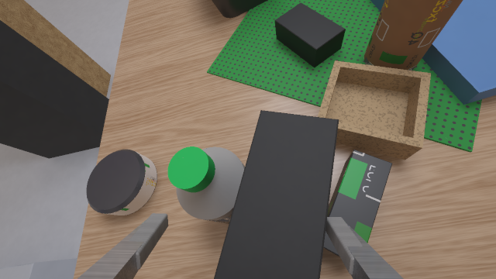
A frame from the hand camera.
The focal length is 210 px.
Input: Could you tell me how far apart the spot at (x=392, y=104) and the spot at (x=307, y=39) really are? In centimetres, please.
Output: 14.1
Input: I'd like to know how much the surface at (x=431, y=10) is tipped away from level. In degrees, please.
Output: 90
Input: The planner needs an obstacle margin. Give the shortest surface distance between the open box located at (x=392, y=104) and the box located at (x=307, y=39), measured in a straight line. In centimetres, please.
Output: 3.2
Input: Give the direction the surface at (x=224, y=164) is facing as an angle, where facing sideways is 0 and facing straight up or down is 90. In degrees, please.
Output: 35
